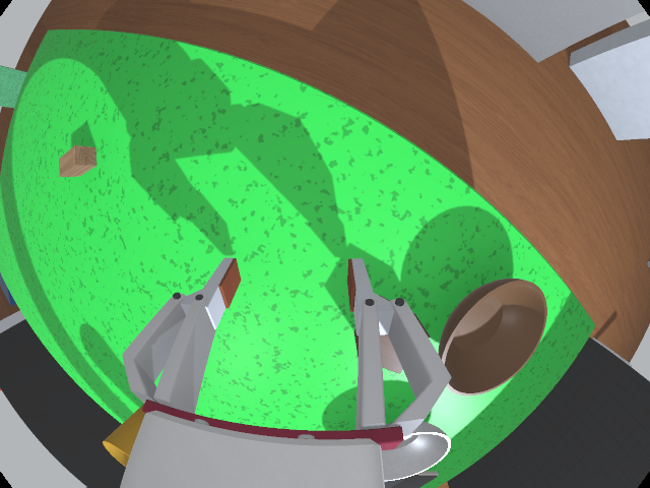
The displacement from the fingertips to the block at (77, 161) in the end-effector frame is eight inches to the left, four inches up and one inch forward.
The sideways and vertical offset from the gripper's axis to the bowl at (493, 334) is seven inches to the right and three inches down.
Centering the tool tip on the point at (465, 265) calls for a sideways translation of five inches to the right.
